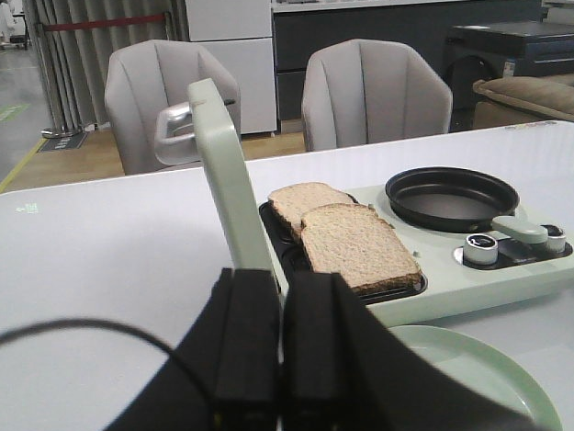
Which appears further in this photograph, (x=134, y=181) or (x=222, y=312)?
(x=134, y=181)

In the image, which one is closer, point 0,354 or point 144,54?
point 0,354

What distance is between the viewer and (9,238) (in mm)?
698

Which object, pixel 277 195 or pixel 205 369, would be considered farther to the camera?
pixel 277 195

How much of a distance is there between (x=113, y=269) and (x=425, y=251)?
401 mm

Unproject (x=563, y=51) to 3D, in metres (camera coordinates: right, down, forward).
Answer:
(1.181, -0.699, 1.909)

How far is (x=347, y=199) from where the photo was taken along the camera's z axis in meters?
0.590

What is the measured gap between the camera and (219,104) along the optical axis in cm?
39.9

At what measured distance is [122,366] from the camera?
457 mm

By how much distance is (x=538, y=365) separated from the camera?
17.07 inches

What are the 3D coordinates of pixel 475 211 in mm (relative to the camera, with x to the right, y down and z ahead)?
(243, -5, 585)

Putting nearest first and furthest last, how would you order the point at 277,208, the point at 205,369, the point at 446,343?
the point at 205,369, the point at 446,343, the point at 277,208

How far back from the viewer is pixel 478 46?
6.928ft

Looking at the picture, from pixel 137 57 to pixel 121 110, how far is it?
0.223 metres

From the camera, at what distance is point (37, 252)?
65.9 centimetres

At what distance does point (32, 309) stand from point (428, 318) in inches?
17.76

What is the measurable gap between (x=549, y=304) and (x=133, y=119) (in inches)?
55.94

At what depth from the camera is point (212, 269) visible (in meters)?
0.597

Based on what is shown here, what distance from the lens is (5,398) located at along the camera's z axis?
42.8 cm

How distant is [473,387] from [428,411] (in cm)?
39.6

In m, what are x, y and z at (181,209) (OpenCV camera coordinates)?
(-0.178, -0.011, 0.760)

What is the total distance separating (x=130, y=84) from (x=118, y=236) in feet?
3.476

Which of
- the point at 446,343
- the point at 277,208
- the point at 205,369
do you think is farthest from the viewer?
the point at 277,208
